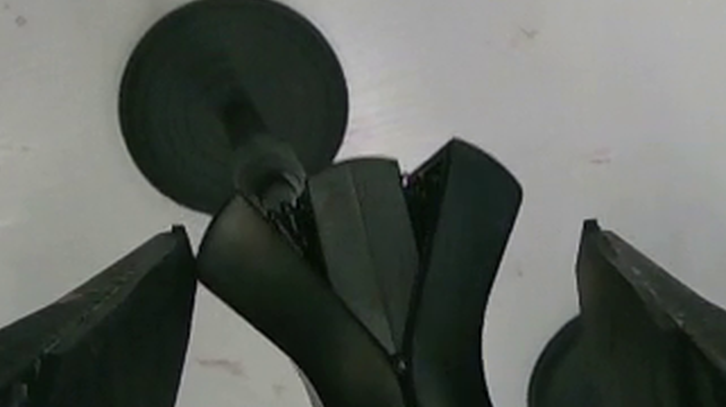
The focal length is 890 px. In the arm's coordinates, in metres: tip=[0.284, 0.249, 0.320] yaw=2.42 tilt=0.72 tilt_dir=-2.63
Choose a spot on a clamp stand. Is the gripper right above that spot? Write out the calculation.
Clamp stand: at (231, 89)
Spot straight below the gripper: (386, 246)
Gap right in the image ≈ -0.002 m
Gap up in the image ≈ -0.018 m, after correcting for the viewing angle (in raw pixels, the point is above the landing spot)
Image right, in the arm's axes = (cos(yaw), sin(yaw)) = (cos(2.42), sin(2.42)) = (-0.751, 0.661)
Image up, in the arm's axes = (-sin(yaw), cos(yaw)) = (-0.661, -0.751)
Move = gap right × image right + gap up × image up = -0.002 × (-0.751, 0.661) + (-0.018) × (-0.661, -0.751) = (0.013, 0.012) m
New position = tip + move = (0.284, 0.249) + (0.013, 0.012) = (0.297, 0.261) m
Length of the move = √(0.013² + 0.012²) = 0.018 m
Lined up (within 0.02 m)? 0.018 < 0.02, so yes
